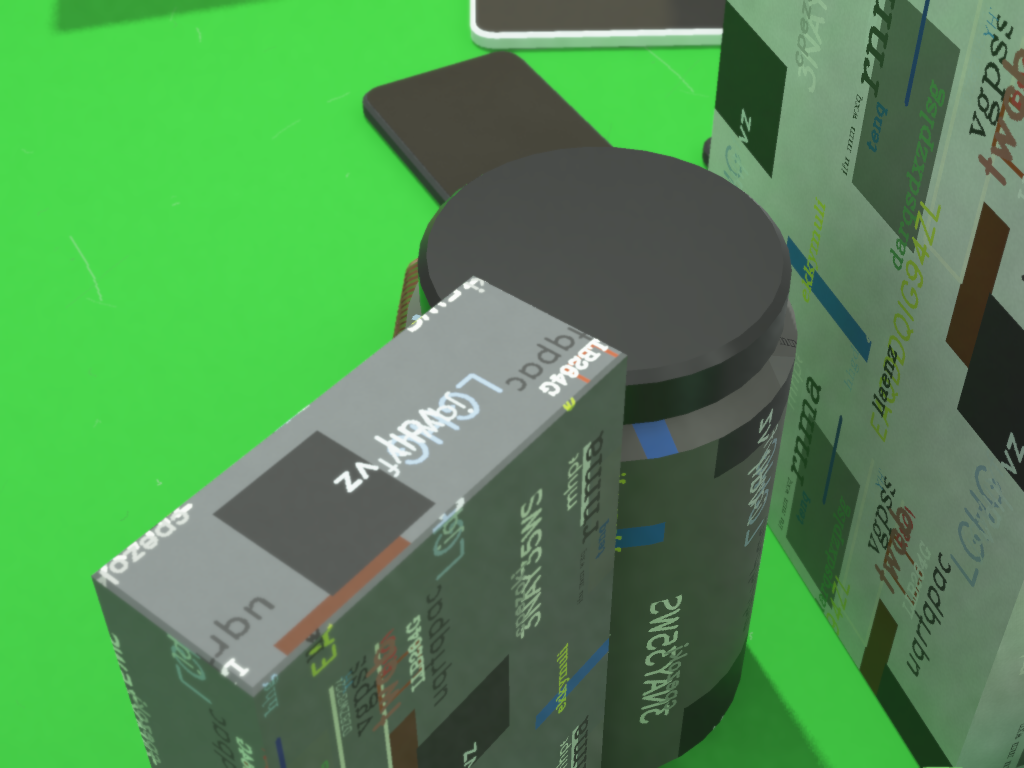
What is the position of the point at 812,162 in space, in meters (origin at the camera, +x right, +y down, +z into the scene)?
(0.074, -0.055, 0.371)

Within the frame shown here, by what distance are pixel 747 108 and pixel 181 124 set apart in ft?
0.959

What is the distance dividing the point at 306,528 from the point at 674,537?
11.2 cm

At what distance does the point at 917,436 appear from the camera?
1.160ft

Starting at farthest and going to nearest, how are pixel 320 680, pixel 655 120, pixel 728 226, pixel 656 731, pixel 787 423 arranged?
pixel 655 120 > pixel 787 423 > pixel 656 731 > pixel 728 226 > pixel 320 680

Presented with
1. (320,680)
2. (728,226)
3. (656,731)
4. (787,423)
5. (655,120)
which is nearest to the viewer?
(320,680)

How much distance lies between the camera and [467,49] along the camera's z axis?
65.3cm

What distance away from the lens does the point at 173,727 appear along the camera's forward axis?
0.804ft

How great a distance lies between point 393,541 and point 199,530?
0.031 metres

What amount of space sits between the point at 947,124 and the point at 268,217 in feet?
1.034

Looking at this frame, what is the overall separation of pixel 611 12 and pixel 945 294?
0.365 m

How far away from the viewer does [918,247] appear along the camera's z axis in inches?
13.10

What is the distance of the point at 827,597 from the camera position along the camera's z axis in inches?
16.75

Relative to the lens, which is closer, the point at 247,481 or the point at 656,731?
the point at 247,481

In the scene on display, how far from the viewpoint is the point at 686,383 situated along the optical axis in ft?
0.975

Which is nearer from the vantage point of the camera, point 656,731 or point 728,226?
point 728,226

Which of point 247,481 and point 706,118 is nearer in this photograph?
point 247,481

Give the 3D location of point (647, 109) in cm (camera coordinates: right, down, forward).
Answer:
(5.6, -11.3, 61.8)

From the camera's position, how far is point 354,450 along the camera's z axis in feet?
0.810

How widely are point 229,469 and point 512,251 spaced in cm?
9.9

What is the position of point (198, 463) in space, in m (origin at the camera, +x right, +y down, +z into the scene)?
(-0.099, 0.025, 0.476)

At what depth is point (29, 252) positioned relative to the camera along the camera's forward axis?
1.814 feet

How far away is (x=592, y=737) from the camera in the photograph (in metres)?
0.342
